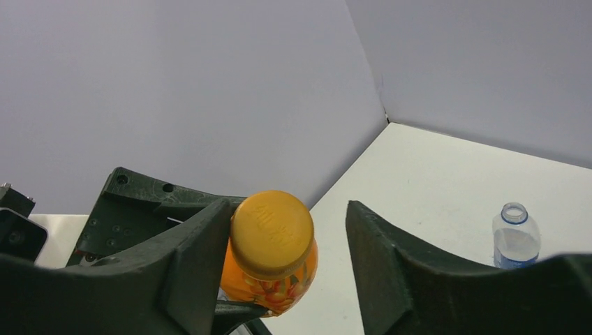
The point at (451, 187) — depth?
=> Estimated at 0.741 metres.
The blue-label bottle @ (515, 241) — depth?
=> Estimated at 0.432 metres.
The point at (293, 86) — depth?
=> Estimated at 0.753 metres.
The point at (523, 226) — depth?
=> Estimated at 0.413 metres.
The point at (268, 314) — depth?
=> Estimated at 0.178 metres.
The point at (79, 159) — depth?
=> Estimated at 0.532 metres.
